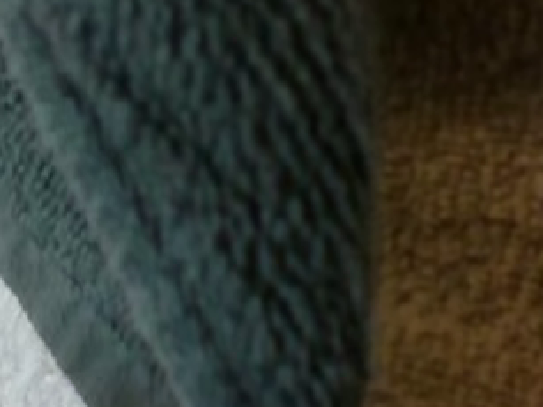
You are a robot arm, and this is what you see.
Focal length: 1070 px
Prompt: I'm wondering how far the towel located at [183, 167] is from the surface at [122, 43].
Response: 1.4 centimetres

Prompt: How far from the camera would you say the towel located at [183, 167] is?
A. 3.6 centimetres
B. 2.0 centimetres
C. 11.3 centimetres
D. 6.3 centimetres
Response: C.

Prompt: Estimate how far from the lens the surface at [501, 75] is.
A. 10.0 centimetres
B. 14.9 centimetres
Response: B.

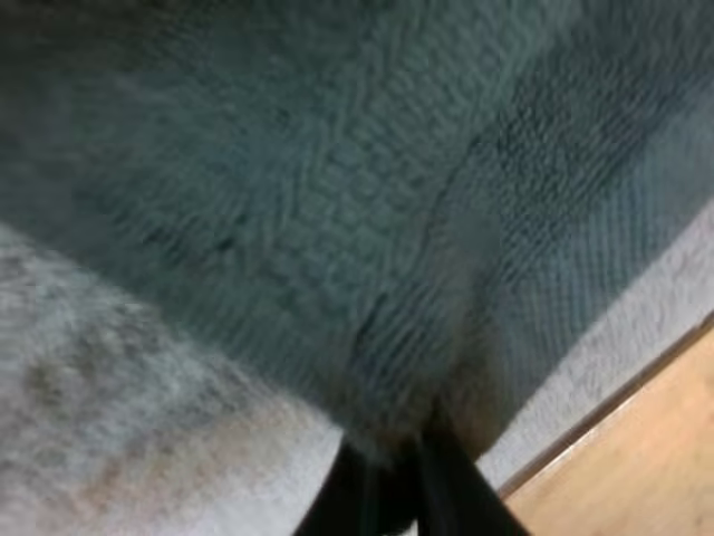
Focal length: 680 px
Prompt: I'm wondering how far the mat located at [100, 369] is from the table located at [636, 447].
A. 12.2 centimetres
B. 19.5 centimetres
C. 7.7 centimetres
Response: A.

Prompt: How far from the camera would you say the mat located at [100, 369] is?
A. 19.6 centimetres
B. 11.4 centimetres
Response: B.

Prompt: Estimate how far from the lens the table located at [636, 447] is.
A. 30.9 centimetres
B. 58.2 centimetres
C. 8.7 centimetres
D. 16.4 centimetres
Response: D.

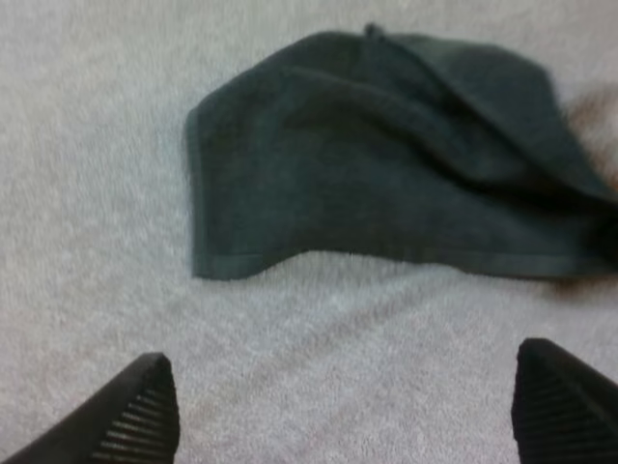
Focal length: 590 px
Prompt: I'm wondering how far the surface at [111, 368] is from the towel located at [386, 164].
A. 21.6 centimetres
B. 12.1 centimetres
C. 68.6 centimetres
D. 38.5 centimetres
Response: A.

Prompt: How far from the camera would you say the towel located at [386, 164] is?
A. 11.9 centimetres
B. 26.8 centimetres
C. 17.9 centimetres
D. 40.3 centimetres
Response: D.

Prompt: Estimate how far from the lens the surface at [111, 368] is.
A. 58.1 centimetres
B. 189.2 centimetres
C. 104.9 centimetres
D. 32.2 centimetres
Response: D.

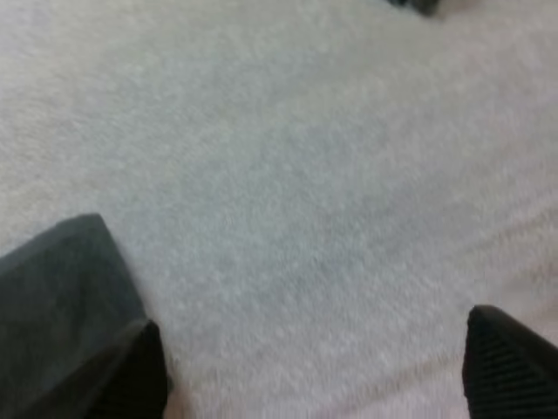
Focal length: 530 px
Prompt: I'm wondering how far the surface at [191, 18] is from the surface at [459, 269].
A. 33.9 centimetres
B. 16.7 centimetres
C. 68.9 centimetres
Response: A.

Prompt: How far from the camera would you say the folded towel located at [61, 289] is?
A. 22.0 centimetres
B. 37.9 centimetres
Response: B.

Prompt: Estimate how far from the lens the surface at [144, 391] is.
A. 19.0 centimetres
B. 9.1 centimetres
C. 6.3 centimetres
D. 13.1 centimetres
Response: B.

